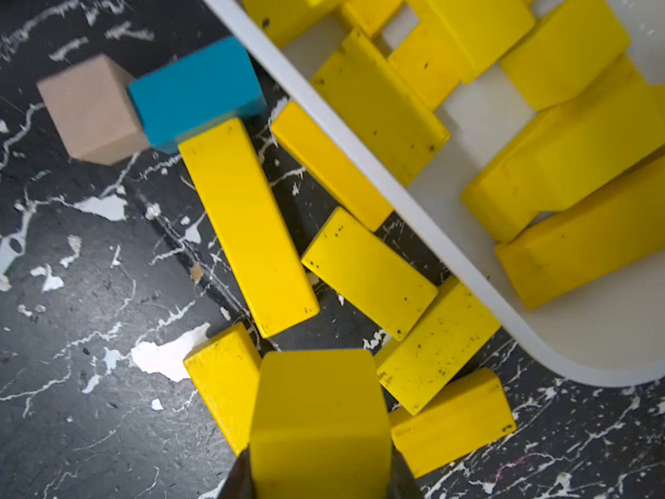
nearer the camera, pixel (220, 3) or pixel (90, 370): pixel (220, 3)
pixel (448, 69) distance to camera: 0.17 m
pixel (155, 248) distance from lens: 0.18 m
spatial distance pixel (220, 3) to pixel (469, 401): 0.18 m
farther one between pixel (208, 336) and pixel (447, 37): pixel (208, 336)
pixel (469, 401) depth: 0.19 m
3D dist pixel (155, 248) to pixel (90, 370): 0.07 m
